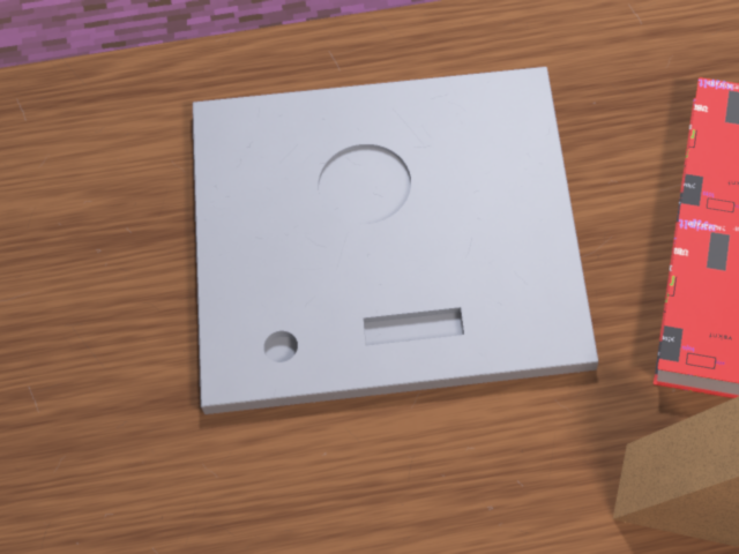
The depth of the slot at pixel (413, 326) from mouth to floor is 0.6 centimeters.
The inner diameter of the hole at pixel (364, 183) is 5.3 centimeters.
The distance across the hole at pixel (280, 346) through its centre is 1.8 centimeters.
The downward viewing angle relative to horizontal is 63°.
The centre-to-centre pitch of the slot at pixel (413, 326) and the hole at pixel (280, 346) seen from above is 7.2 centimeters.
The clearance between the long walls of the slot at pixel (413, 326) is 1.7 centimeters.
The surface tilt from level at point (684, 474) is 65°.
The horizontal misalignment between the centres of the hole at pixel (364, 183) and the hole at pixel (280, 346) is 10.9 centimeters.
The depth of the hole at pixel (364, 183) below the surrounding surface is 0.4 centimeters.
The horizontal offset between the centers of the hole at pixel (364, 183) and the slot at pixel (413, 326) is 9.4 centimeters.
